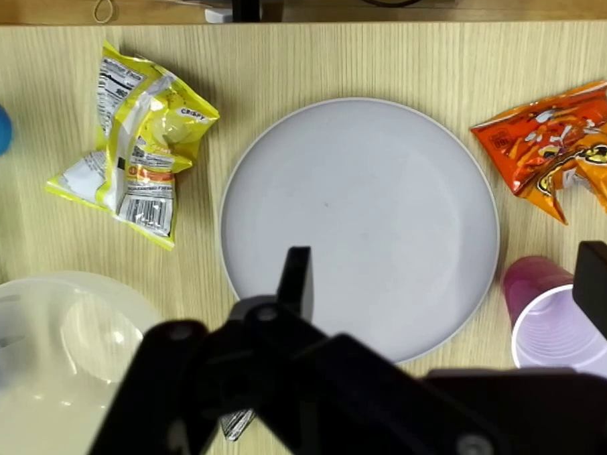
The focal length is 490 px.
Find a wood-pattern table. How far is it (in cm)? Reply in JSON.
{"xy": [354, 59], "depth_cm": 44.3}
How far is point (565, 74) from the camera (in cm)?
43.0
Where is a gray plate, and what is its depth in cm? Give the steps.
Location: (358, 200)
Opposite edges: (233, 168), (495, 272)
Apparent span = √((495 − 233)² + (272 − 168)²) = 282 px
Physical span ≈ 26.4 cm
Distance = focal length × physical span ÷ apparent span = 490 × 26.4 ÷ 282 = 45.9 cm
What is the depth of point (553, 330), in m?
0.448
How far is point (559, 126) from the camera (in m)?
0.402
